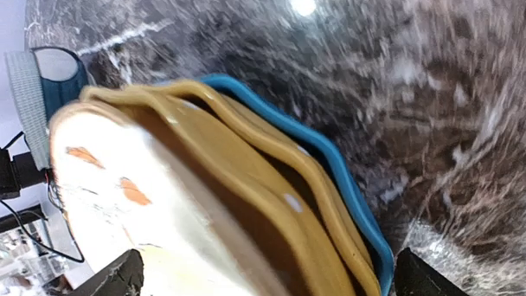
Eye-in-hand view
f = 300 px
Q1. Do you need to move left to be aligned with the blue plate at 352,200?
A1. no

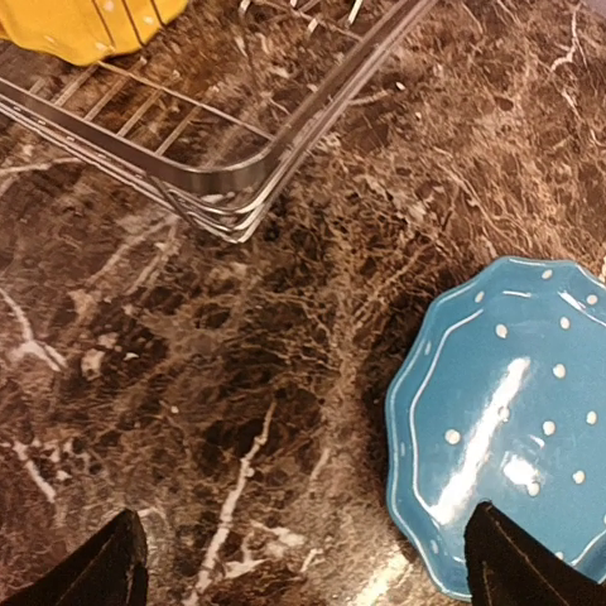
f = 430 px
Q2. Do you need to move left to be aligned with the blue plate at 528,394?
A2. no

